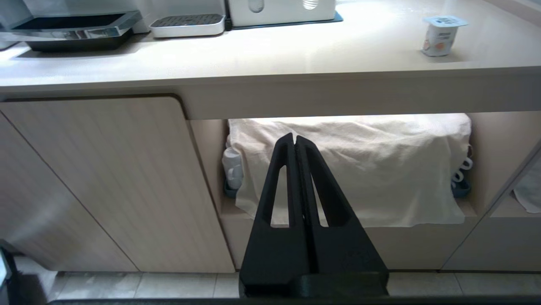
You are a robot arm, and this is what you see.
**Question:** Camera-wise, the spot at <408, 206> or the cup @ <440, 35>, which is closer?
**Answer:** cup @ <440, 35>

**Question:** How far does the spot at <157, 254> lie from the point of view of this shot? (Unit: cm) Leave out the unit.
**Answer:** 104.3

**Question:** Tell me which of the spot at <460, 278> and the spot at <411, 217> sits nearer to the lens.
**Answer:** spot at <411, 217>

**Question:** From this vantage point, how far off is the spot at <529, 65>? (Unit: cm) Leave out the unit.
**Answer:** 50.3

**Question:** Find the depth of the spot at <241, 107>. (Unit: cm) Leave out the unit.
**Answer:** 58.7

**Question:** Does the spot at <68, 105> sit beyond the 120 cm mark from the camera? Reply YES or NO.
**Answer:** NO

